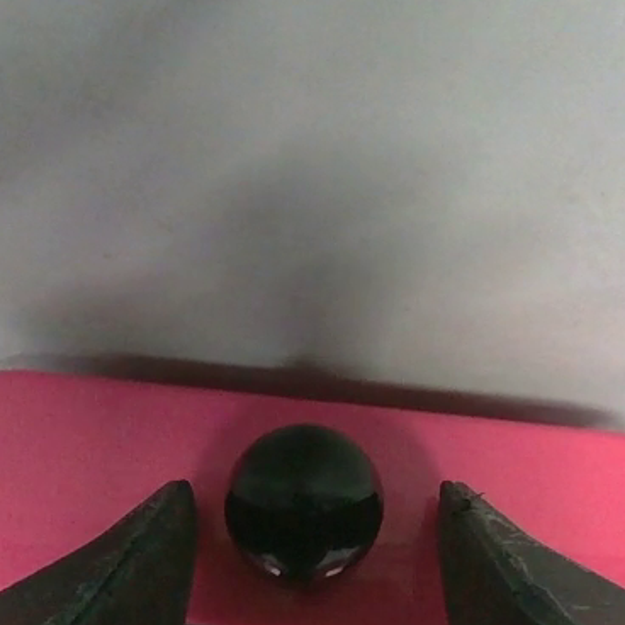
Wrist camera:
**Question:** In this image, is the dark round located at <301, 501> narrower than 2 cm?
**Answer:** No

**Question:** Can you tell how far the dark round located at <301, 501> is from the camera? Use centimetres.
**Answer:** 13.7

